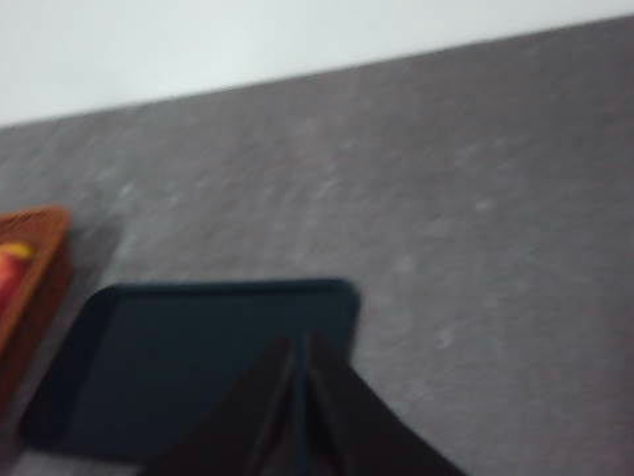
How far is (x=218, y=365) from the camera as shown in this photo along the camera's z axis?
1.557 ft

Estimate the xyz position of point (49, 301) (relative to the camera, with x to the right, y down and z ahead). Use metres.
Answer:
(-0.254, 0.061, 0.567)

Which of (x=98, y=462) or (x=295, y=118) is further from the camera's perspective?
(x=295, y=118)

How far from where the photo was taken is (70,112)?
0.89 m

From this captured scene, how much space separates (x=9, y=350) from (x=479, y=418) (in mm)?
384

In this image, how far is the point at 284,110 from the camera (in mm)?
723

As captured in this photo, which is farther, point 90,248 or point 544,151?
point 90,248

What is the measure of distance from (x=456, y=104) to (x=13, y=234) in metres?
0.48

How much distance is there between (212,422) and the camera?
0.09 metres

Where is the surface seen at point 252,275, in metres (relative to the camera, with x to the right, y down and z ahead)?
(-0.058, 0.033, 0.538)

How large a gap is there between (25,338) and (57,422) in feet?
0.30

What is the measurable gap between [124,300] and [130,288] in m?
0.01

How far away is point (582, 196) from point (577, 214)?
0.79 inches

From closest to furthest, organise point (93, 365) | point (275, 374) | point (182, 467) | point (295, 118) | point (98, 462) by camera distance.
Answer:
1. point (182, 467)
2. point (275, 374)
3. point (98, 462)
4. point (93, 365)
5. point (295, 118)

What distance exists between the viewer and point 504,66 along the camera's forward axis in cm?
65.3

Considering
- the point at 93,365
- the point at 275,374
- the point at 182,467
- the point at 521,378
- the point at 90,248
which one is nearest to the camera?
the point at 182,467

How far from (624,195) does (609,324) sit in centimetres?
12.5

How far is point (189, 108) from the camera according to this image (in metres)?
0.80

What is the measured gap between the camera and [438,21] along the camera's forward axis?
69.3cm

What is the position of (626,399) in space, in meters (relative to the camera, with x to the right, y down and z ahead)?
(0.186, 0.097, 0.374)

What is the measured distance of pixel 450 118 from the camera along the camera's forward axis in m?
0.62

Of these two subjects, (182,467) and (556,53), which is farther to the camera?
(556,53)

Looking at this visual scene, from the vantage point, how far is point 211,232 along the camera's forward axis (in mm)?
598
